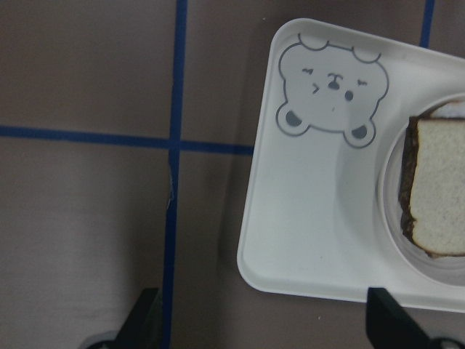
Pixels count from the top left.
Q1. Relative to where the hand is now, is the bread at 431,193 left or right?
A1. Right

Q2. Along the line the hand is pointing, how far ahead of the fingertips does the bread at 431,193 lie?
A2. 17.1 centimeters

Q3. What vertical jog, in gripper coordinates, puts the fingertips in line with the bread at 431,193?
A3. Up: 2.2 centimeters

